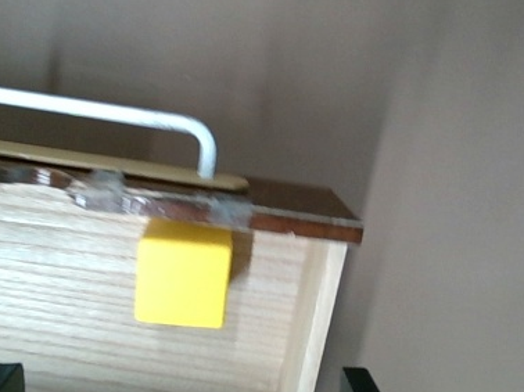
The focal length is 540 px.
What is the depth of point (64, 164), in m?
0.277
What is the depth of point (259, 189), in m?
0.294
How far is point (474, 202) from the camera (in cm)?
44.7
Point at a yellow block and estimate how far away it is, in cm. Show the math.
Pixel: (183, 262)
Edge pixels: (137, 269), (227, 277)
Size in the image = √((227 - 137)² + (277 - 269)²) = 90 px
Actual size ≈ 4.8 cm
Distance = focal length · actual size / size in the image = 540 · 4.8 / 90 = 28.8 cm
